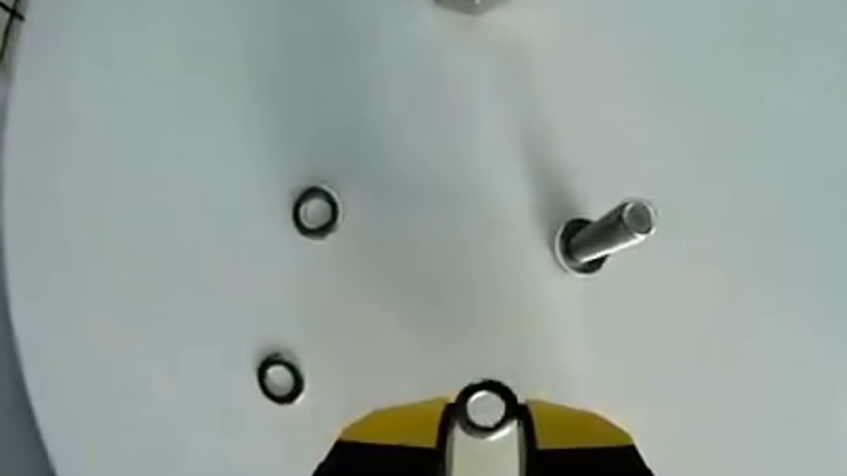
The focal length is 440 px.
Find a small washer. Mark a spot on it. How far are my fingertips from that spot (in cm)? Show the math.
Where the fingertips would meet: at (479, 414), depth ≈ 12.5 cm
Small washer: at (318, 211), depth ≈ 15.7 cm
Ahead = object depth − fingertip depth = 15.7 − 12.5 = 3.2 cm
Right of the fingertips ≈ -5.9 cm
Down from the fingertips ≈ -6.2 cm
Total distance = √(ahead² + right² + down²) = √(3.2² + (-5.9)² + (-6.2)²) = 9.1 cm
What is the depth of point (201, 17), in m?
0.18
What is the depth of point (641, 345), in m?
0.15
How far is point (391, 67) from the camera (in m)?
0.17
